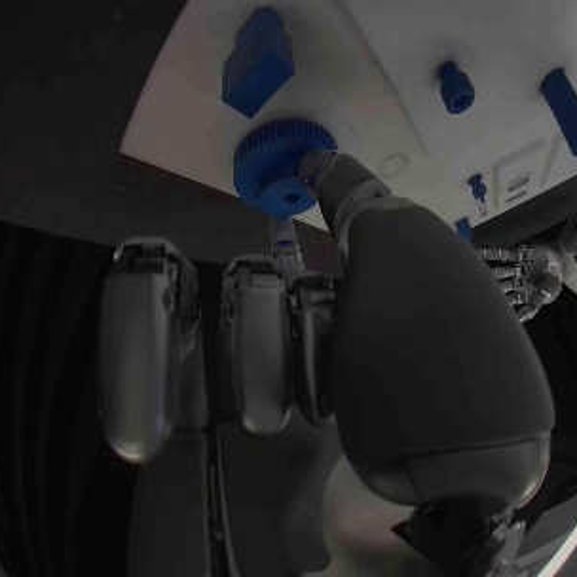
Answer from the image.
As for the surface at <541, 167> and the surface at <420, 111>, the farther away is the surface at <541, 167>.
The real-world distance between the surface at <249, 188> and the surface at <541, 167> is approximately 28.2 cm.
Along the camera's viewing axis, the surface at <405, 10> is 5.3 cm out.
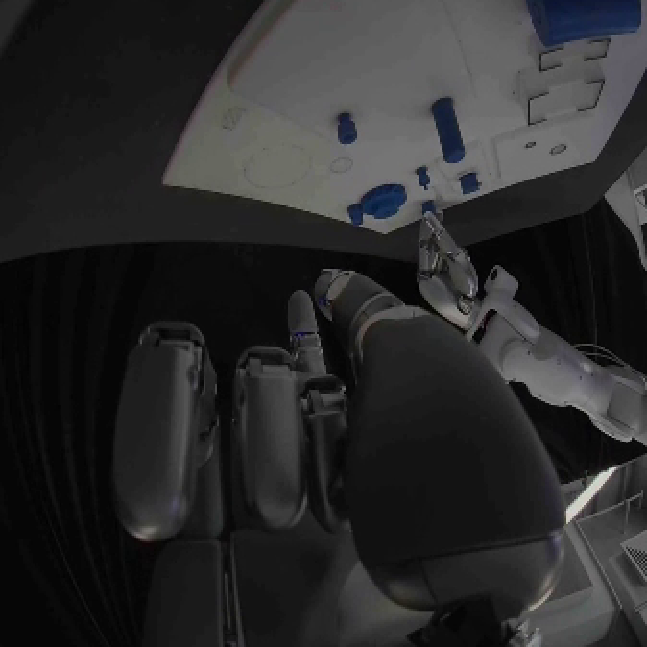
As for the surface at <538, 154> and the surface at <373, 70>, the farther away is the surface at <538, 154>.
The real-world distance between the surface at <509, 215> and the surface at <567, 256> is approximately 86.4 cm.
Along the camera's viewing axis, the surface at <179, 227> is 27.5 cm out.
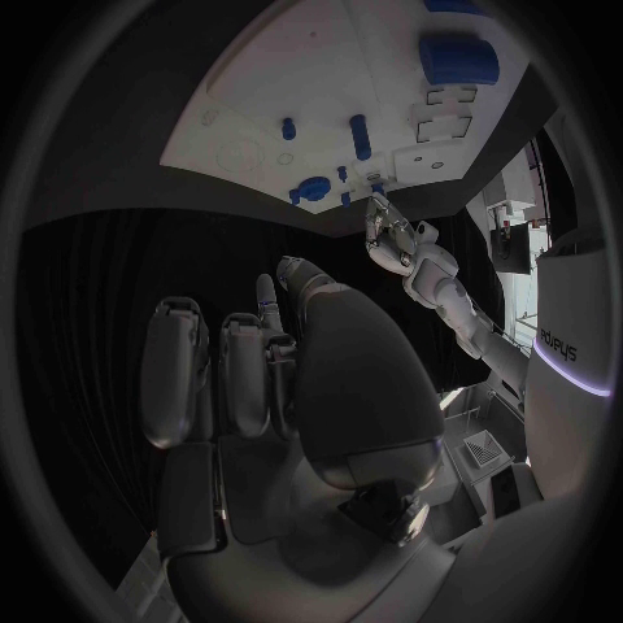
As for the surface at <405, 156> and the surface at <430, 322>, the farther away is the surface at <430, 322>.
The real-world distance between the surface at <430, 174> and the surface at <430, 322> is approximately 100.0 cm.
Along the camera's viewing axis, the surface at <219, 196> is 26.4 cm out.
